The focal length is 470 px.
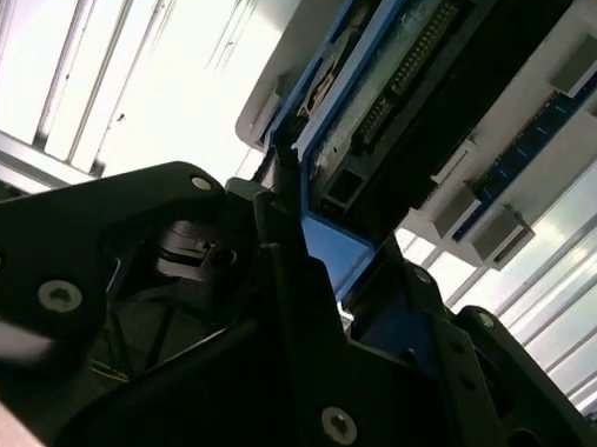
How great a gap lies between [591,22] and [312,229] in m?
0.24

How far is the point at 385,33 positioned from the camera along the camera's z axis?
0.12 m

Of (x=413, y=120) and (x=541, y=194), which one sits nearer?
(x=413, y=120)

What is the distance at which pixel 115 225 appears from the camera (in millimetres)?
84

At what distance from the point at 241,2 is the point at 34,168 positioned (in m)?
0.18

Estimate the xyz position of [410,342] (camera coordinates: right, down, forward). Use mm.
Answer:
(24, 26, 102)

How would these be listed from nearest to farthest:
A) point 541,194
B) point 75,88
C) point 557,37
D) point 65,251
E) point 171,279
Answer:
point 65,251, point 171,279, point 557,37, point 75,88, point 541,194

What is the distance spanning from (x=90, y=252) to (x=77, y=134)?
264 millimetres

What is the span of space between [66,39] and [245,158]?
12.8cm

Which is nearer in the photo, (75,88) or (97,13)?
(97,13)

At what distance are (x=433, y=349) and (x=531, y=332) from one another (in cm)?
34.1

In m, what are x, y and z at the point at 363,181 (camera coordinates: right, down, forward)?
(0.016, -0.010, 0.114)

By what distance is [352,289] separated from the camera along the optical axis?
0.13 m

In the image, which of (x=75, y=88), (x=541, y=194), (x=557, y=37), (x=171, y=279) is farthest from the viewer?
(x=541, y=194)

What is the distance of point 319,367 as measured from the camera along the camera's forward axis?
0.07m

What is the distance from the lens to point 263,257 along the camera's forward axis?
9.4cm

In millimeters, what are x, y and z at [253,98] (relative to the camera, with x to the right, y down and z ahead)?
(-28, -77, 287)

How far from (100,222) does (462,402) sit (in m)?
0.07

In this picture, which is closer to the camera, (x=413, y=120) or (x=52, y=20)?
(x=413, y=120)

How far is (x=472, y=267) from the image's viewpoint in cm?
35.3

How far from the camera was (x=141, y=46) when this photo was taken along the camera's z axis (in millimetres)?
278

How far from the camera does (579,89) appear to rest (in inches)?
10.29

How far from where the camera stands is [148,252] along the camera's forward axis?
101 mm
